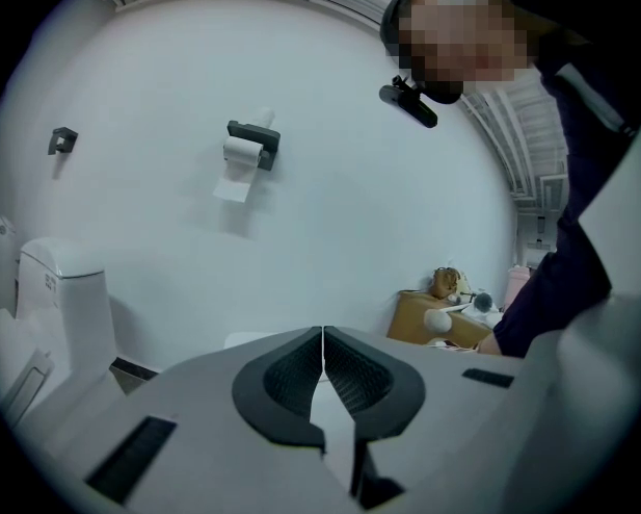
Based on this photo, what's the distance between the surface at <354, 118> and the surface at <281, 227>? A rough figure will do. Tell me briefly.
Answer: Looks like 594 mm.
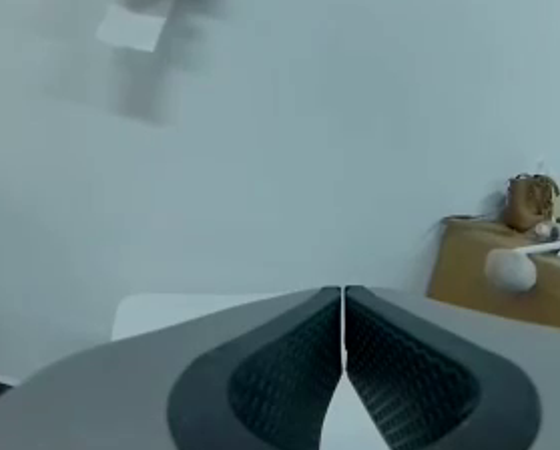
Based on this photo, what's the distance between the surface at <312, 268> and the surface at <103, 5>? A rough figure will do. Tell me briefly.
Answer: Looks like 686 mm.
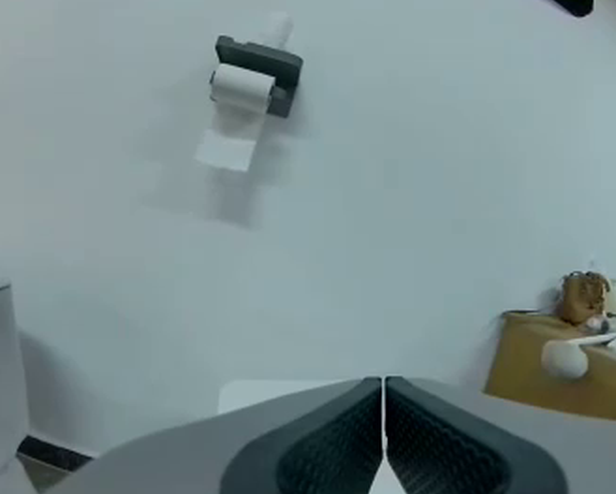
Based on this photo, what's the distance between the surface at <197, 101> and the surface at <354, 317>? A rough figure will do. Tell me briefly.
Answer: Looks like 594 mm.
